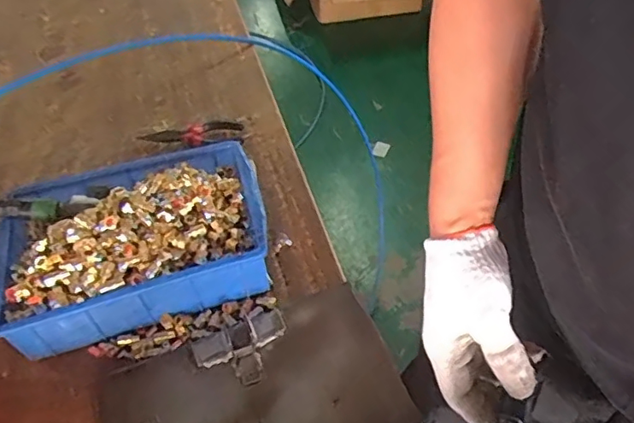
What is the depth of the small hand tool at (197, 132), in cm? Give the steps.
Opposite edges: (140, 140), (244, 125)
True size parallel to the image plane: about 16.1 cm
Apparent size = sqrt((244 - 140)^2 + (140 - 125)^2) = 105 px
Focal length: about 560 px
Distance from the camera = focal length * true size / apparent size = 560 * 16.1 / 105 = 85.9 cm
